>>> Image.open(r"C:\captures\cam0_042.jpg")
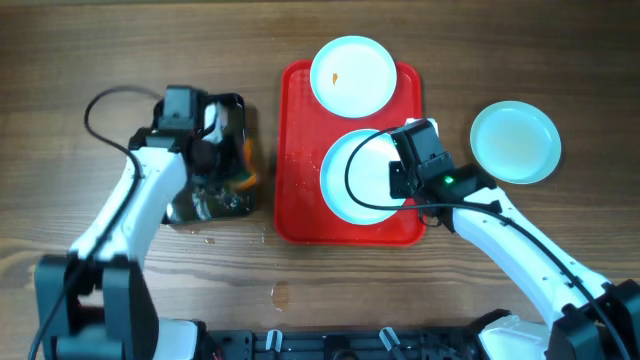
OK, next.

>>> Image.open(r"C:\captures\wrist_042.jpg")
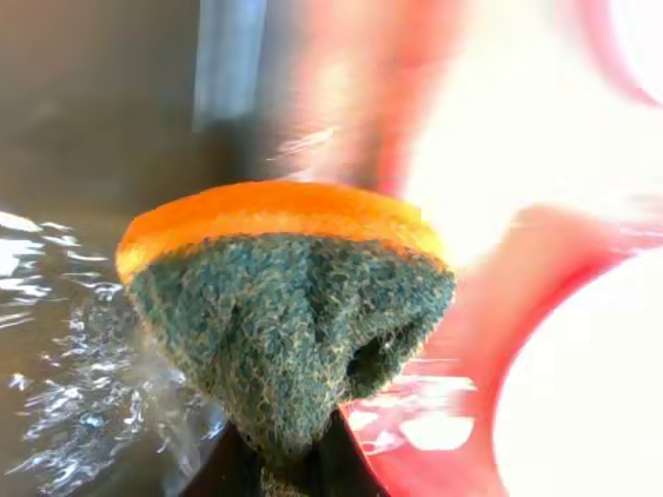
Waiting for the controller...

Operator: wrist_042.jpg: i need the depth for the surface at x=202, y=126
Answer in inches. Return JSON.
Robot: {"estimate_in": 5.6}
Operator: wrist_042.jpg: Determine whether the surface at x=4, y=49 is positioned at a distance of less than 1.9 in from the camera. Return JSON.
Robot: {"estimate": false}
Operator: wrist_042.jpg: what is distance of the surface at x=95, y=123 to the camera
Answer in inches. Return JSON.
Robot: {"estimate_in": 5.0}
